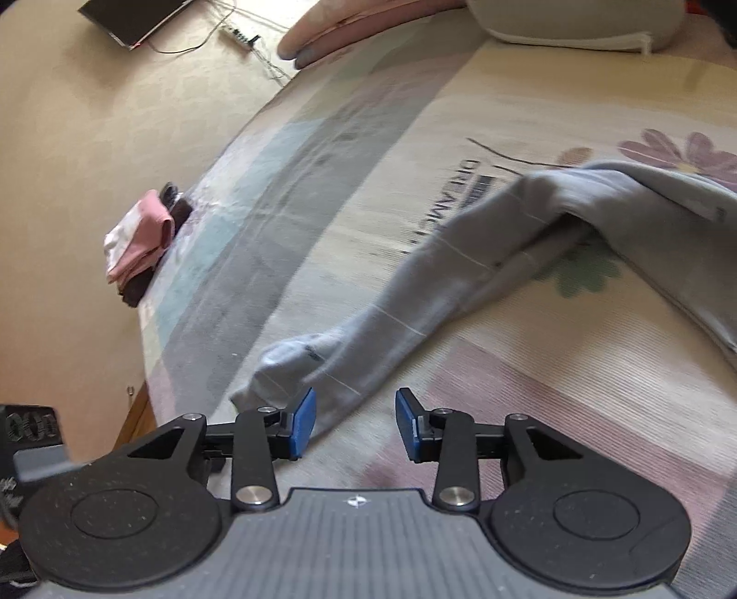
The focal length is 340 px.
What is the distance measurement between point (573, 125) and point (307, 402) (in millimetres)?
271

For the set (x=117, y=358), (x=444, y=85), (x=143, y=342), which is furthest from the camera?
(x=117, y=358)

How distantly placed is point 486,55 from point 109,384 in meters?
1.993

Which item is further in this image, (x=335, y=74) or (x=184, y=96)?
(x=184, y=96)

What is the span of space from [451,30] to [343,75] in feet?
0.834

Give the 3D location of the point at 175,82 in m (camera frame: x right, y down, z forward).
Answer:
(-0.837, -1.075, 1.157)

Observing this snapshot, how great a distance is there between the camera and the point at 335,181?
36.0cm

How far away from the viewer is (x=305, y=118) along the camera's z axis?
569mm

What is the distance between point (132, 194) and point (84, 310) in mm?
603

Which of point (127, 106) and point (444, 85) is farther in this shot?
point (127, 106)

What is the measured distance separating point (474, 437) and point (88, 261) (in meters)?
1.734

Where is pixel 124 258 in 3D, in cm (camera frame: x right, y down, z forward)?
(-56.9, -14.0, 69.8)

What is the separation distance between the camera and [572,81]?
8.44 inches

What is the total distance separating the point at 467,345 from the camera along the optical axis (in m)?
0.183

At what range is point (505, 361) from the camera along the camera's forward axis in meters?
0.165

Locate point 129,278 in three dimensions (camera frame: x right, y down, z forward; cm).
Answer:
(-56.2, -9.0, 71.7)

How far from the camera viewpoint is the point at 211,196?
717 millimetres

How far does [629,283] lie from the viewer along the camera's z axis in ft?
0.449

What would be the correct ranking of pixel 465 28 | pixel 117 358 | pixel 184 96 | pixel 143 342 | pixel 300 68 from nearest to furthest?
1. pixel 465 28
2. pixel 143 342
3. pixel 300 68
4. pixel 184 96
5. pixel 117 358

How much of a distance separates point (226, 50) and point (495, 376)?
6.000 ft

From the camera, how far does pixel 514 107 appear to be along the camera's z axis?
9.66 inches

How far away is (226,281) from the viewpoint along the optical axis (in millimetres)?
417

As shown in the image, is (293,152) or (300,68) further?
(300,68)
